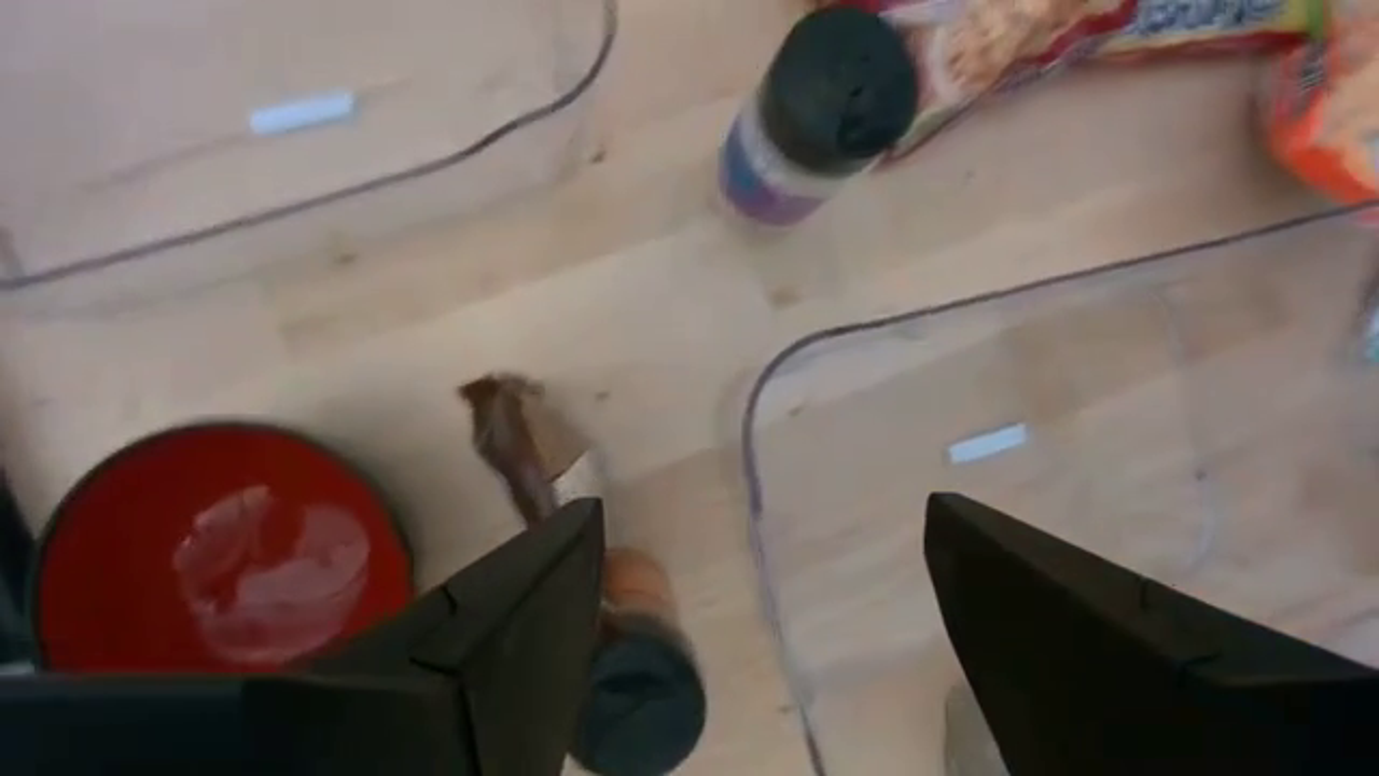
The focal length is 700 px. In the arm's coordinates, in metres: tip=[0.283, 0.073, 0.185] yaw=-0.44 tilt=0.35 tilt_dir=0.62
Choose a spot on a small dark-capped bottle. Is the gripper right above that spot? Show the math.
Small dark-capped bottle: at (643, 669)
Where the gripper would land: (642, 420)
Error right in the picture ≈ -0.010 m
Error up in the picture ≈ -0.064 m
Picture right, in the arm's axes = (cos(yaw), sin(yaw)) = (cos(-0.44), sin(-0.44)) = (0.905, -0.426)
Picture up, in the arm's axes = (-sin(yaw), cos(yaw)) = (0.426, 0.905)
Move = error right × picture right + error up × picture up = -0.010 × (0.905, -0.426) + (-0.064) × (0.426, 0.905) = (-0.036, -0.054) m
Target = tip + move = (0.283, 0.073) + (-0.036, -0.054) = (0.247, 0.019) m
Distance to move = √((-0.036)² + (-0.054)²) = 0.065 m
Lined up (within 0.02 m)? 0.065 ≥ 0.02, so no
